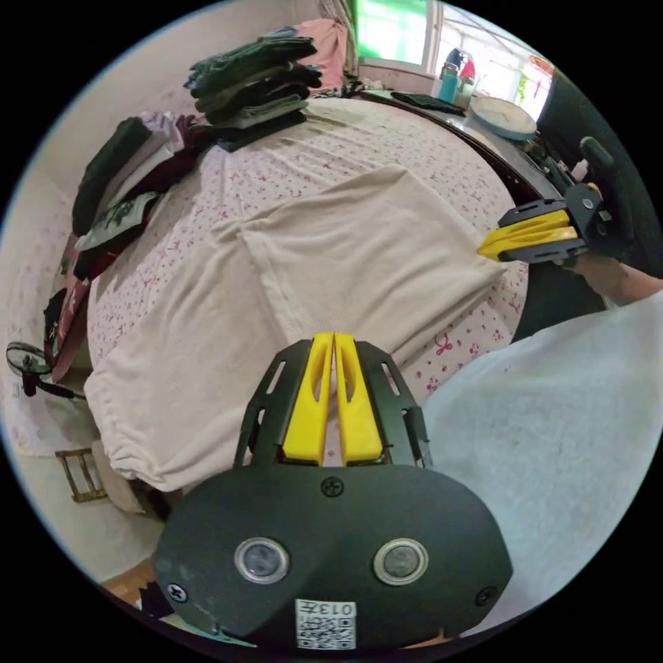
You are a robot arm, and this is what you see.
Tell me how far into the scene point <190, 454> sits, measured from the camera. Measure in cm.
14.9 centimetres
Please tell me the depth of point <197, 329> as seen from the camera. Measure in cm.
19.3 centimetres
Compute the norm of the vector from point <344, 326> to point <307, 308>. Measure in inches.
1.5 inches
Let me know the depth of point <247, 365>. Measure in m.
0.176 metres
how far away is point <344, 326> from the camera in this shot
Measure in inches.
7.1 inches
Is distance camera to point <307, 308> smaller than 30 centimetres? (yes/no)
Yes
